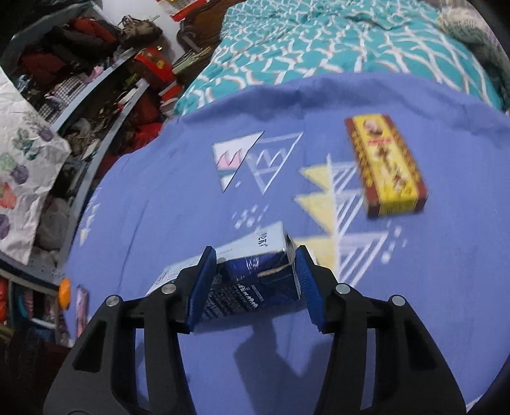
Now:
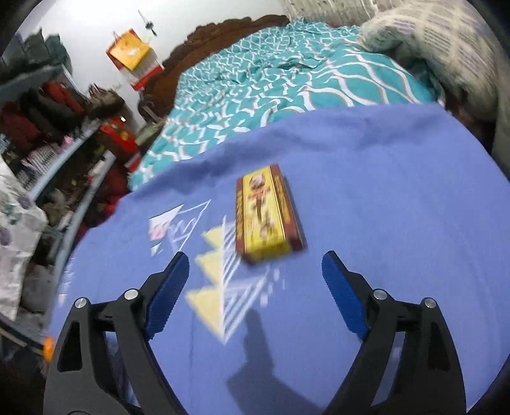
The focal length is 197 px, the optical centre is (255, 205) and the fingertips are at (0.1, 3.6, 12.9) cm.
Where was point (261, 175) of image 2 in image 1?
[375, 122]
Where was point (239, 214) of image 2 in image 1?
[362, 158]
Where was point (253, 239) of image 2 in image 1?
[387, 189]
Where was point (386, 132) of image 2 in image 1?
[476, 124]
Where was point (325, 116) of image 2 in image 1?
[427, 86]
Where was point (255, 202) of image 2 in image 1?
[377, 150]
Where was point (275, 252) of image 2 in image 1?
[401, 208]
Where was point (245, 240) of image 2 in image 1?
[377, 189]
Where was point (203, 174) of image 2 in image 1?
[289, 104]
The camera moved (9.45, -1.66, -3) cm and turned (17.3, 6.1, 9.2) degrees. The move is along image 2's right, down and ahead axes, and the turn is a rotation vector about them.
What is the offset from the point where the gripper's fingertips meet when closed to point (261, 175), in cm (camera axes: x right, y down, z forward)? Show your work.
Match in image 1: (375, 122)
Lens distortion: too large to triangulate
Depth by eye: about 24.2 cm
Right of the camera = (x - centre x) * depth / focal length = (261 - 255) * 24.2 / 197 = 0.7 cm
Down from the camera = (y - centre y) * depth / focal length = (175 - 205) * 24.2 / 197 = -3.7 cm
From the fingertips = (right, down, depth) - fingertips = (0.7, -3.7, 24.2) - (0.1, 3.6, 12.9) = (0.6, -7.3, 11.3) cm
Is that point where the fingertips would close? no
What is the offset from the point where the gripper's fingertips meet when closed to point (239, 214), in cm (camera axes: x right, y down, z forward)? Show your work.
Match in image 1: (362, 158)
Lens distortion: too large to triangulate
Depth by eye: about 20.8 cm
Right of the camera = (x - centre x) * depth / focal length = (239 - 255) * 20.8 / 197 = -1.7 cm
Down from the camera = (y - centre y) * depth / focal length = (214 - 205) * 20.8 / 197 = 1.0 cm
From the fingertips = (right, down, depth) - fingertips = (-1.7, 1.0, 20.8) - (0.1, 3.6, 12.9) = (-1.8, -2.6, 7.9) cm
Is that point where the fingertips would close? no
